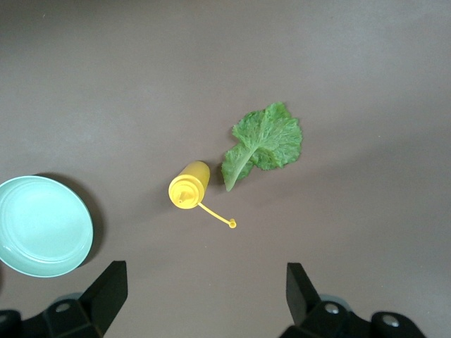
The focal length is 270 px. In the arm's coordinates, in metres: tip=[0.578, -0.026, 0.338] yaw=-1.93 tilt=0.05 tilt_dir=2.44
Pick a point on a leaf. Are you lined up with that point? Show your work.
Leaf: pixel (268, 134)
Where the gripper would land: (222, 175)
Offset right in the image ≈ 0.082 m
Offset up in the image ≈ 0.070 m
Image right, in the arm's axes = (cos(yaw), sin(yaw)) = (cos(-1.93), sin(-1.93)) = (-0.352, -0.936)
Image up, in the arm's axes = (-sin(yaw), cos(yaw)) = (0.936, -0.352)
Move = offset right * image right + offset up * image up = 0.082 * (-0.352, -0.936) + 0.070 * (0.936, -0.352) = (0.037, -0.101) m
Goal = tip + move = (0.578, -0.026) + (0.037, -0.101) = (0.615, -0.127) m
Length of the move = sqrt(0.037^2 + (-0.101)^2) = 0.108 m
Lined up (within 0.02 m)? 0.108 >= 0.02, so no
